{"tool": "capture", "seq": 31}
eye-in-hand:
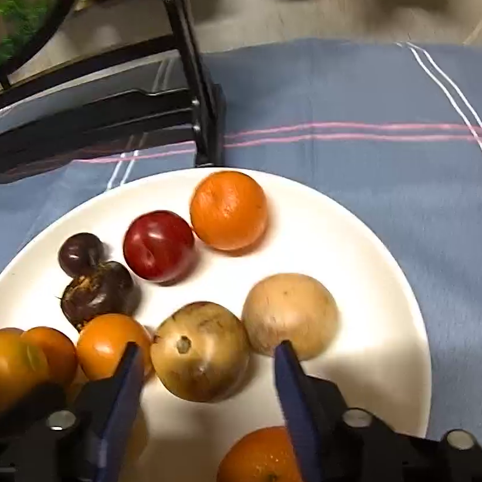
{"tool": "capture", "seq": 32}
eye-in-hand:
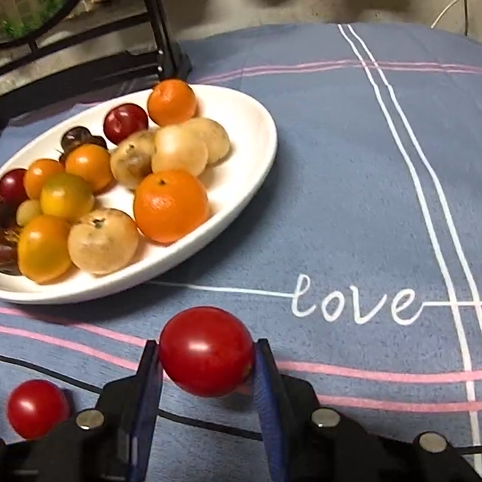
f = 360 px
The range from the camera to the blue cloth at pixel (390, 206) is 19.2 cm.
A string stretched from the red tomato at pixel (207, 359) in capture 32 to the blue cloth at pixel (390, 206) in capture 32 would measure 15.2 cm.
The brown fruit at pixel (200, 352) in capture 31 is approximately 4.5 cm in width.
